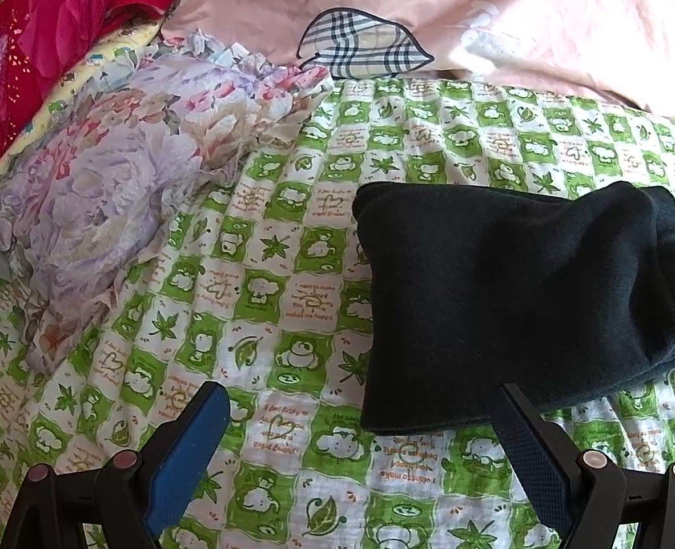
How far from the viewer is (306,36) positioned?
1.252ft

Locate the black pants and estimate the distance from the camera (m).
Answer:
(514, 303), 0.168 m

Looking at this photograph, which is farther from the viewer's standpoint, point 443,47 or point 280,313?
point 443,47

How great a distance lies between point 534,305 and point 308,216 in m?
0.197

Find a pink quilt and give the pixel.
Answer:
(538, 0)

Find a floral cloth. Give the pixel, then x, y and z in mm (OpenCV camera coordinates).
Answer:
[97, 189], at (-229, -82, 272)

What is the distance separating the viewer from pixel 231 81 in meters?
0.371

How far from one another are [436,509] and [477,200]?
0.184 metres

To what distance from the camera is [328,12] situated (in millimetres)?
345

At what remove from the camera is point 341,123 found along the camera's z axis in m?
0.369

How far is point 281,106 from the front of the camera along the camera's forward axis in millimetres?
390

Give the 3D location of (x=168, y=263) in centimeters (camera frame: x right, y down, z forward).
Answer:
(-15.2, -1.1, 29.1)

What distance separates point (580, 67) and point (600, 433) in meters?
0.387

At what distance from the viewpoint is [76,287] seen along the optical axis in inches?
10.00

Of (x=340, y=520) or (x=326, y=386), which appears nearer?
(x=340, y=520)

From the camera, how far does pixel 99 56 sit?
33.7 cm

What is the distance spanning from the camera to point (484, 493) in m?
0.153

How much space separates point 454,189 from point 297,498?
21.0cm

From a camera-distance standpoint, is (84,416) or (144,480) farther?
(84,416)

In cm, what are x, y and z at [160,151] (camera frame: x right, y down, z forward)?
(-18.1, -12.6, 31.1)
